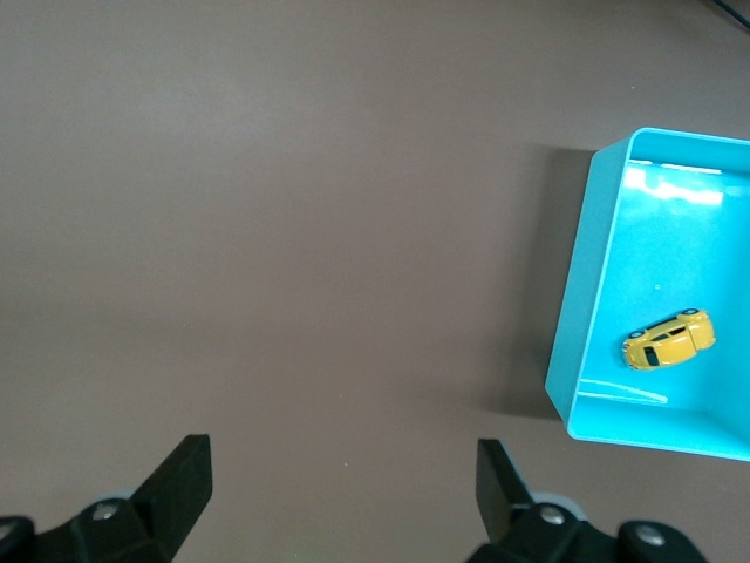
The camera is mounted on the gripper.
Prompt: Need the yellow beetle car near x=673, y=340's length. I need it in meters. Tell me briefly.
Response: Maybe 0.107 m.

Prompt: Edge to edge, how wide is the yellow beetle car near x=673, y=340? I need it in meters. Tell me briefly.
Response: 0.051 m wide.

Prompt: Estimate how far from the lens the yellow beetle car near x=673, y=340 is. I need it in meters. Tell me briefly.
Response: I'd say 0.526 m.

